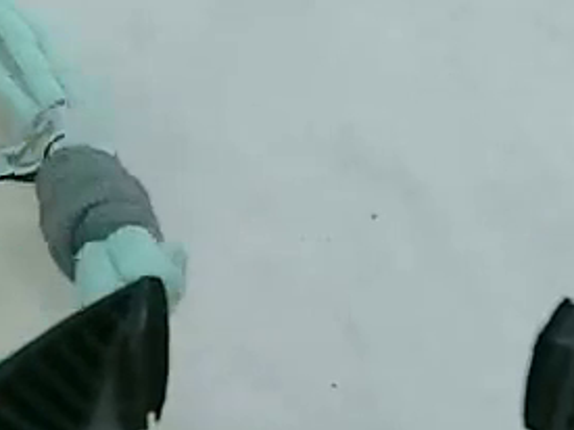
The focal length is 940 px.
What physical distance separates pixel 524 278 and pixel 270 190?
0.225 ft

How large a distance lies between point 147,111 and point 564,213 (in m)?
0.108

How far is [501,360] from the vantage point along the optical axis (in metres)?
0.251

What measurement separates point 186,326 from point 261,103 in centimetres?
6.5

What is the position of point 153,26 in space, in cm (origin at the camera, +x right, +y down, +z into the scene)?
(-3.4, -4.7, 23.3)

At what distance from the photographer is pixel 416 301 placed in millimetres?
248

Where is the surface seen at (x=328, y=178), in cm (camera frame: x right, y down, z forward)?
(1.1, -0.9, 24.1)

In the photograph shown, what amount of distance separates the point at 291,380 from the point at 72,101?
95mm

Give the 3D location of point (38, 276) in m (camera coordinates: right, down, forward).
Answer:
(-0.068, 0.017, 0.254)

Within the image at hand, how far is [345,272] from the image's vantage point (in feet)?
0.812

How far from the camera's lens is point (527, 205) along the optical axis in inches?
9.42

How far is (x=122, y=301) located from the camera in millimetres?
124

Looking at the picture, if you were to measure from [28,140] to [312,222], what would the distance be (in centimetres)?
7.7

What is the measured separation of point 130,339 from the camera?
11.9 cm

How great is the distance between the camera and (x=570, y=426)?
0.355ft

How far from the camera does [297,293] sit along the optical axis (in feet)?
0.820

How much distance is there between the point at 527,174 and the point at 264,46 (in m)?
0.073

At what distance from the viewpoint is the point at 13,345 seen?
0.853 feet
